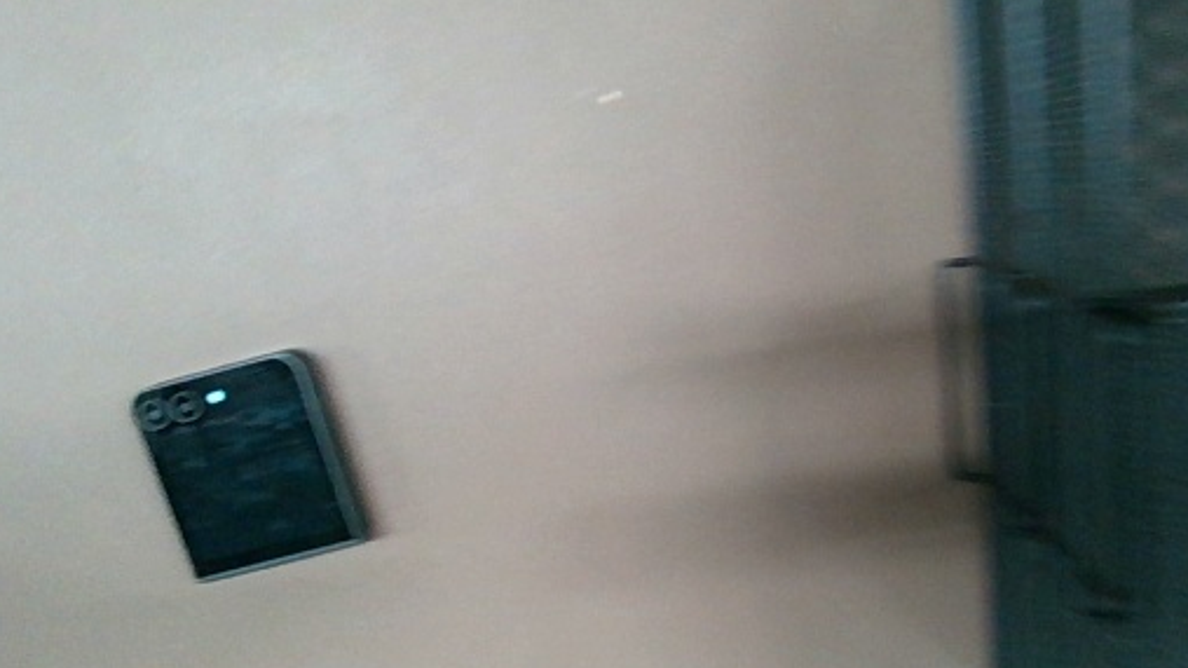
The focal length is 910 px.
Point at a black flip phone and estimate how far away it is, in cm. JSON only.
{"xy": [237, 437], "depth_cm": 36.7}
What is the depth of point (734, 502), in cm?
38.0
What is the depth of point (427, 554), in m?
0.39
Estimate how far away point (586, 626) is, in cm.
39.2
